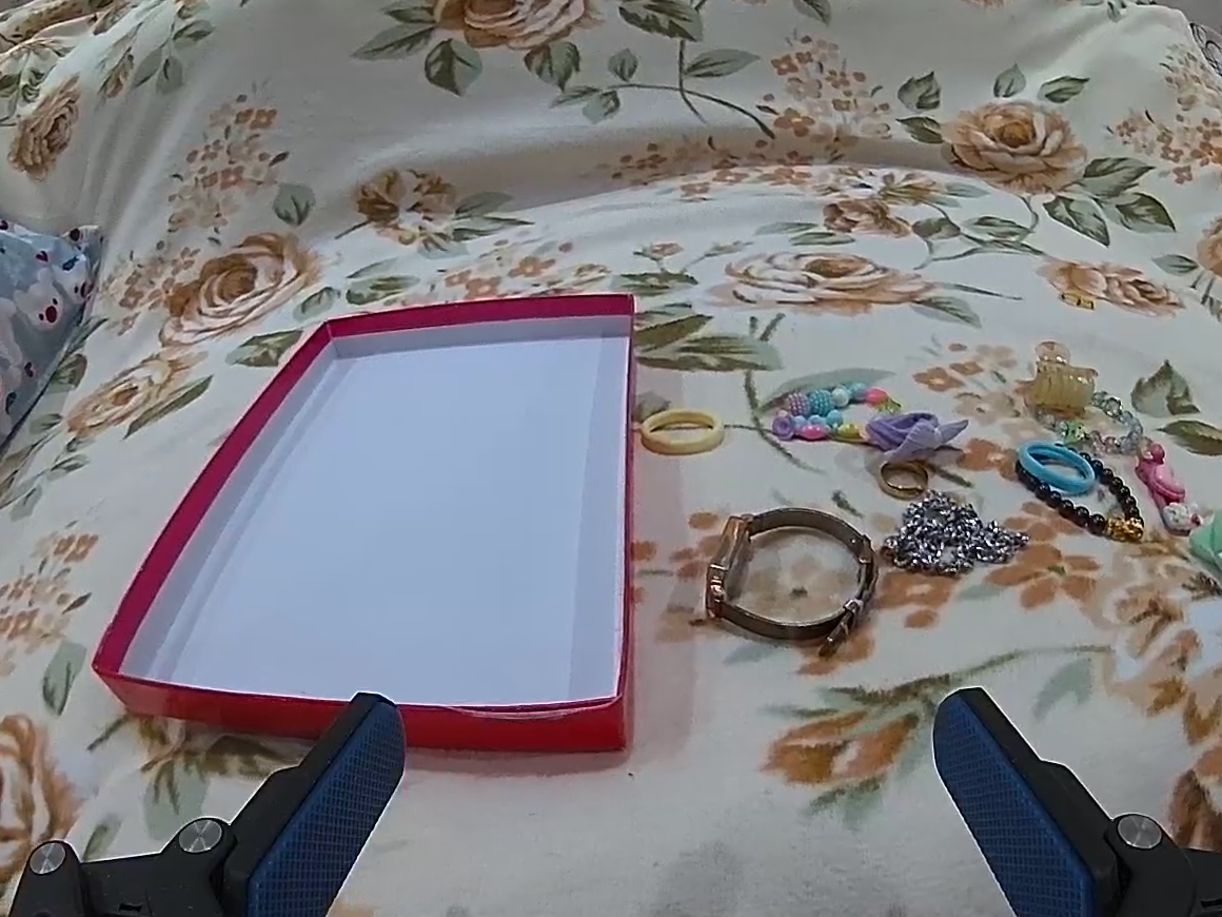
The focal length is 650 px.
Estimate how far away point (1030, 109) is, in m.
0.575
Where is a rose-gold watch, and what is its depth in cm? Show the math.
Location: (740, 533)
Edge pixels: (716, 551), (870, 597)
Size in the image = sqrt((870 - 716)**2 + (597 - 551)**2) = 161 px
Real size ~ 6.1 cm
Distance from the camera = focal length * real size / size in the image = 650 * 6.1 / 161 = 24.6 cm
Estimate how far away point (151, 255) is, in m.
0.485
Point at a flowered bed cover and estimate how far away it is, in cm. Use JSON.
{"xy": [898, 148], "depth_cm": 60.0}
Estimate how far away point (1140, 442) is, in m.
0.286
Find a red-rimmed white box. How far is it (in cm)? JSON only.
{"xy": [411, 524], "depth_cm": 27.3}
